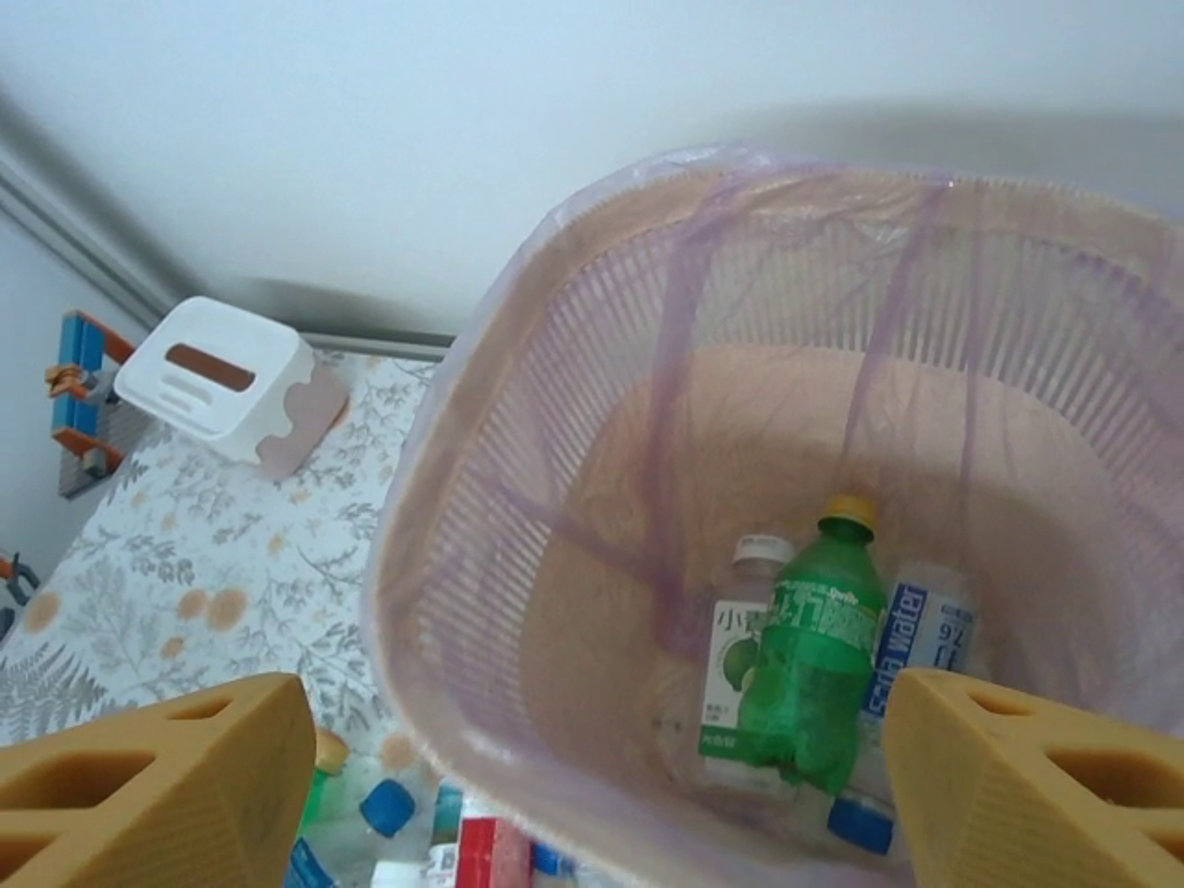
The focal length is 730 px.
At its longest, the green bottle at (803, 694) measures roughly 16.3 cm.
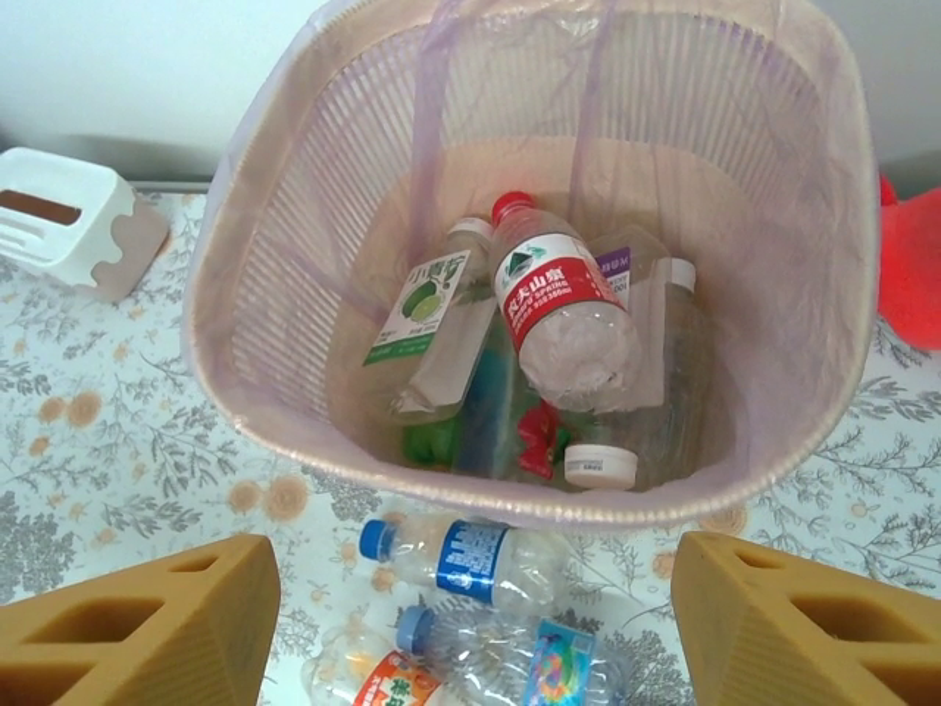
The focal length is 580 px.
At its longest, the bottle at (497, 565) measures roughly 15.7 cm.
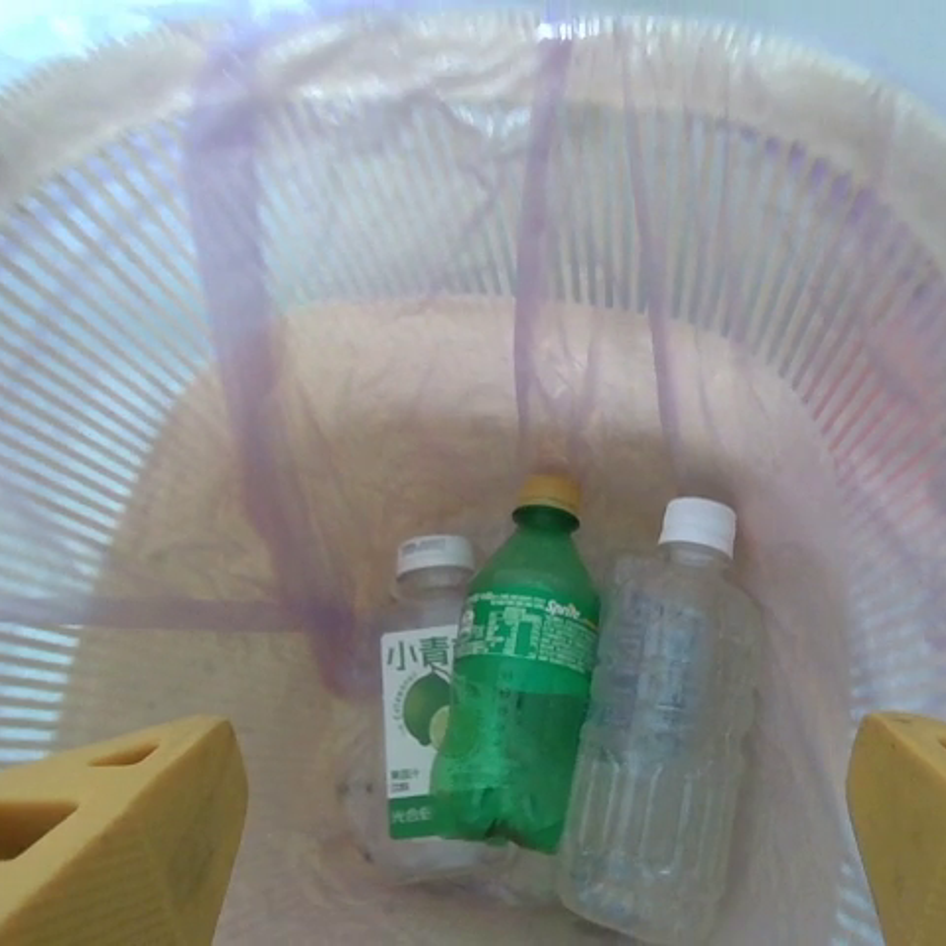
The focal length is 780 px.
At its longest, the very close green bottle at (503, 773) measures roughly 15.8 cm.
